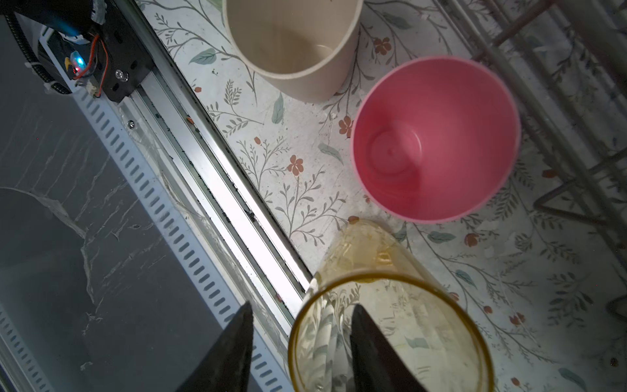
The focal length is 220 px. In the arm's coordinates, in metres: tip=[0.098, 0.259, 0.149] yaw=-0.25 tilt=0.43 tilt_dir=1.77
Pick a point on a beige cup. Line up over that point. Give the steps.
Beige cup: pixel (292, 25)
Where the gripper would land: (306, 312)
Offset right in the image: about -0.030 m
Offset up in the image: about 0.171 m
Image right, in the arm's axes = (cos(yaw), sin(yaw)) = (cos(-0.25), sin(-0.25)) = (0.969, -0.247)
Image up, in the arm's axes = (-sin(yaw), cos(yaw)) = (0.247, 0.969)
Move = offset right * image right + offset up * image up = -0.030 * (0.969, -0.247) + 0.171 * (0.247, 0.969) = (0.013, 0.173) m
Target = tip + move = (0.098, 0.259) + (0.013, 0.173) = (0.111, 0.432) m
Distance to move = sqrt(0.013^2 + 0.173^2) = 0.173 m
Lined up before the move (within 0.02 m)? 0.173 >= 0.02, so no
